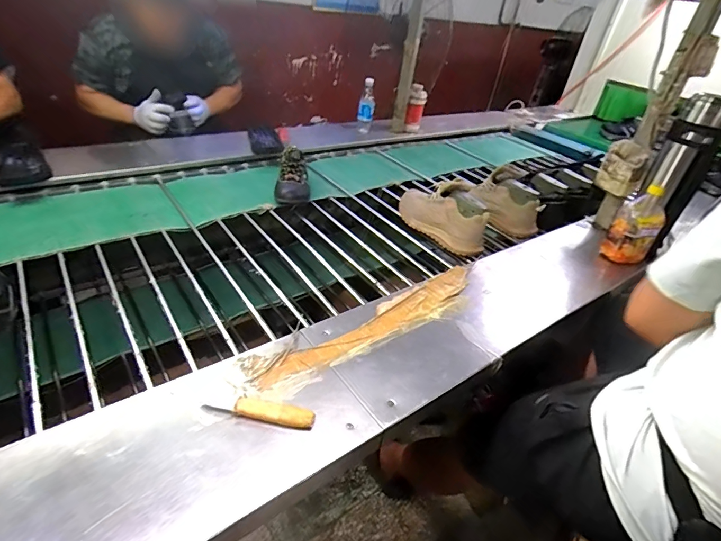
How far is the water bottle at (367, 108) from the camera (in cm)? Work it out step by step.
Opposite edges: (371, 77), (362, 133)
Physical span parallel to the image plane ≈ 23.6 cm
Span in the image = sqrt((371 - 362)^2 + (133 - 77)^2) = 57 px
Focal length ≈ 420 px
Depth = focal length * physical span / span in the image = 420 * 23.6 / 57 = 173.9 cm
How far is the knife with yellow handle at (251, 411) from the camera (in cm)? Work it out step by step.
Opposite edges: (204, 403), (313, 425)
Physical span parallel to the image plane ≈ 15.7 cm
Span in the image = sqrt((313 - 204)^2 + (425 - 403)^2) = 111 px
Depth = focal length * physical span / span in the image = 420 * 15.7 / 111 = 59.4 cm
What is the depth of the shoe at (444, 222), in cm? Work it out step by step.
Opposite edges: (400, 215), (489, 215)
Physical span parallel to the image plane ≈ 24.4 cm
Span in the image = 489 - 400 = 89 px
Depth = focal length * physical span / span in the image = 420 * 24.4 / 89 = 115.1 cm
